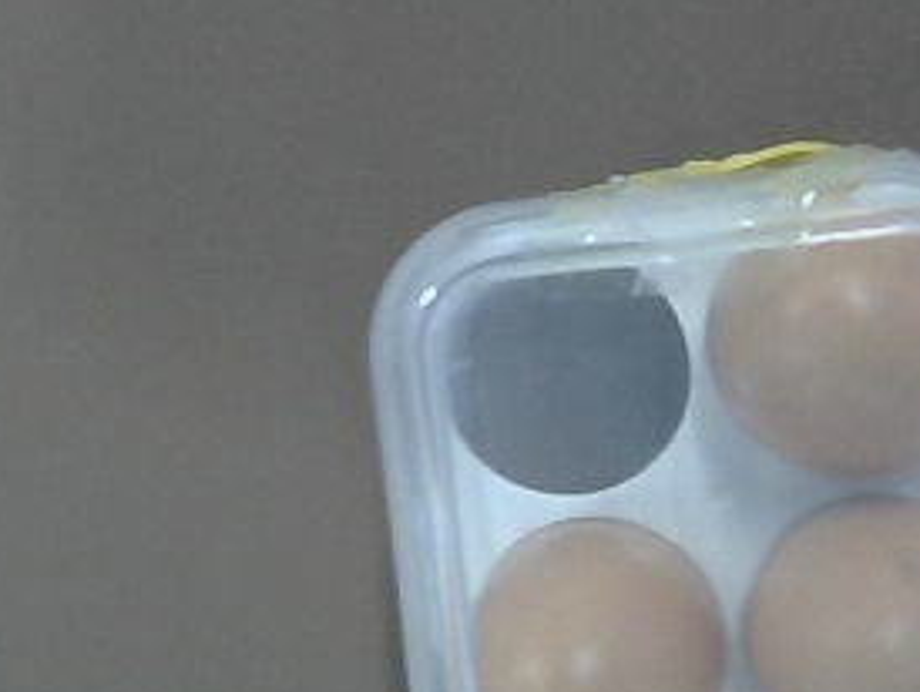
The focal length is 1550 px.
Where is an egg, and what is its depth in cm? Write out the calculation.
Location: (602, 636)
Edge pixels: (478, 658), (723, 658)
Span in pixels = 723 − 478 = 245 px
Real span ≈ 3.8 cm
Depth = focal length × real span ÷ span in pixels = 1550 × 3.8 ÷ 245 = 24.0 cm
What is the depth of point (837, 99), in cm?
27.9
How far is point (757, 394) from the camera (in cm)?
23.6
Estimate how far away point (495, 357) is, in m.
0.263
